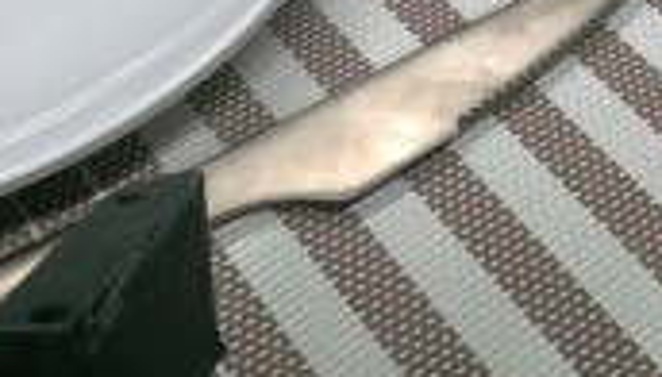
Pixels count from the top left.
[request] Depth check: is the knife @ x=429, y=121 in front of the surface at x=506, y=371 from the camera's point of view?
Options: Yes | No
[reply] No
[request] How far does the surface at x=640, y=317 sit from the knife @ x=429, y=121?
Options: 5.2 cm | 11.3 cm | 53.9 cm | 24.7 cm
[reply] 5.2 cm
[request] Let me know the depth of the surface at x=59, y=128.
Options: 14.2 cm | 8.8 cm
[reply] 14.2 cm
[request] Which one is less deep in the scene, the surface at x=640, y=317 or the surface at x=294, y=32?
Options: the surface at x=294, y=32 | the surface at x=640, y=317
[reply] the surface at x=640, y=317
